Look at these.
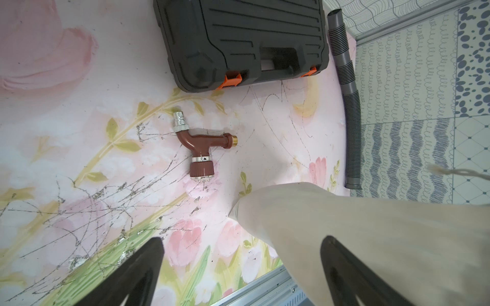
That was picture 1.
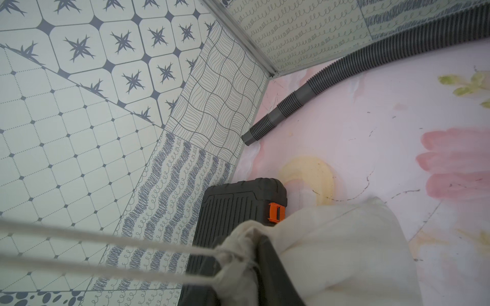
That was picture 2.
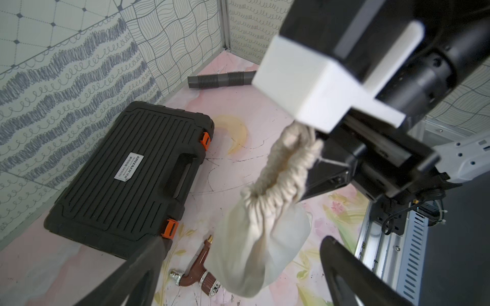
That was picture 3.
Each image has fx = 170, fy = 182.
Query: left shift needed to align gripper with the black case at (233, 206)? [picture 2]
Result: yes
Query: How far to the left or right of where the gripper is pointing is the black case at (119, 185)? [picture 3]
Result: left by 289 mm
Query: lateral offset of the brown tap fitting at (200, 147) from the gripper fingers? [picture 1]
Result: left by 66 mm
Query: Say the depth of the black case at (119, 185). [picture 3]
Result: 407 mm
